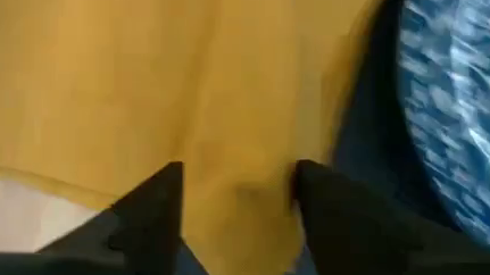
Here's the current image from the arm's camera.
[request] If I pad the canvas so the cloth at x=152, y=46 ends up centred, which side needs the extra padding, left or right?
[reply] Left
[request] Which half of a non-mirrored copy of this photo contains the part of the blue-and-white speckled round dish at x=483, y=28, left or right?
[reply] Right
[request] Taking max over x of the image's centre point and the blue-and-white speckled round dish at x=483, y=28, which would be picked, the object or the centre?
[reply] The object
